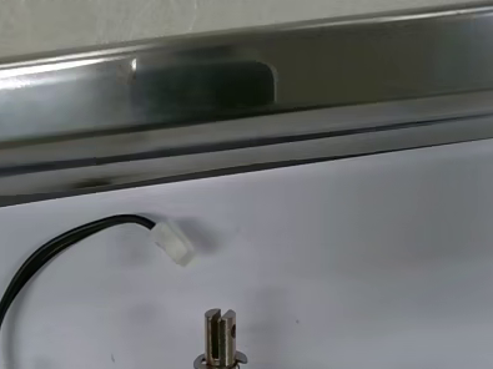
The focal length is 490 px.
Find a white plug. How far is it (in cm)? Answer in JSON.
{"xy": [167, 237], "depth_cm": 10.5}
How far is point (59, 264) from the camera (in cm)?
10.5
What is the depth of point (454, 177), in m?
0.11
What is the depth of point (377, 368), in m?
0.12
